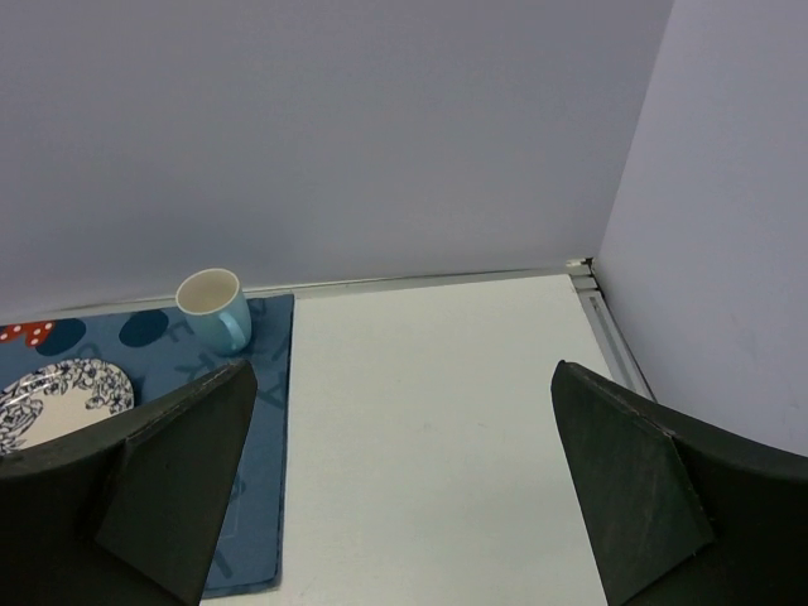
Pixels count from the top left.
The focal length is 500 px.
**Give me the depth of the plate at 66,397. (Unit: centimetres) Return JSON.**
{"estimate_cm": 65.7}

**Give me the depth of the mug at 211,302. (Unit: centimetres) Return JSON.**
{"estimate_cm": 67.5}

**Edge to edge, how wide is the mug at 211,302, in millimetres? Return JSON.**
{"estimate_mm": 77}

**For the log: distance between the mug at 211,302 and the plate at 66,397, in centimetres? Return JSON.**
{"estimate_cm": 22.8}

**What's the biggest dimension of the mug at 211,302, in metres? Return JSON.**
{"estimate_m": 0.117}

